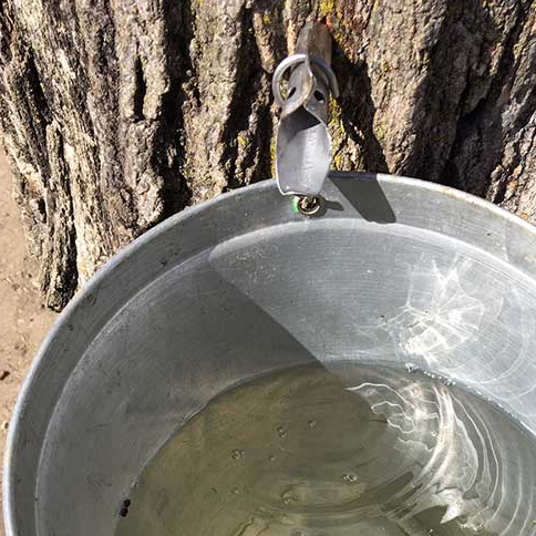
**What's the actual width across the metal ring on spile at x=313, y=68? Use a full sentence.**
The span of the metal ring on spile at x=313, y=68 from edge to edge is 26 mm.

**teleop here, will the metal spile at x=306, y=113 fit between the pads at 8 mm open? Reply YES or NO.**
NO

**What is the Euclidean distance between the metal spile at x=306, y=113 and the metal ring on spile at x=313, y=68? Use a full sentence.**
The metal spile at x=306, y=113 and the metal ring on spile at x=313, y=68 are 21 mm apart.

**What's the depth to the metal ring on spile at x=313, y=68? Use a full sentence.**
The metal ring on spile at x=313, y=68 lies at roughly 561 mm from the camera.

